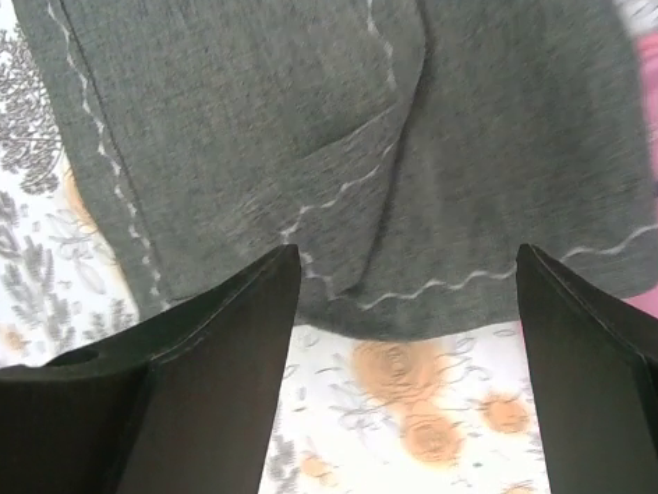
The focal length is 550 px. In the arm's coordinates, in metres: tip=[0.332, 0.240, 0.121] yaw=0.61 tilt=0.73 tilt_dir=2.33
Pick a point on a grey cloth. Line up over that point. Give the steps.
Grey cloth: at (357, 55)
Where the gripper would land: (436, 201)
Error right in the image ~ -0.036 m
Error up in the image ~ 0.063 m
Image right, in the arm's axes = (cos(yaw), sin(yaw)) = (cos(0.61), sin(0.61)) = (0.820, 0.573)
Image up, in the arm's axes = (-sin(yaw), cos(yaw)) = (-0.573, 0.820)
Move = error right * image right + error up * image up = -0.036 * (0.820, 0.573) + 0.063 * (-0.573, 0.820) = (-0.066, 0.031) m
Goal = tip + move = (0.332, 0.240) + (-0.066, 0.031) = (0.266, 0.271) m
Distance to move = sqrt((-0.066)**2 + 0.031**2) = 0.073 m
Already lined up (within 0.02 m)? 0.073 >= 0.02, so no
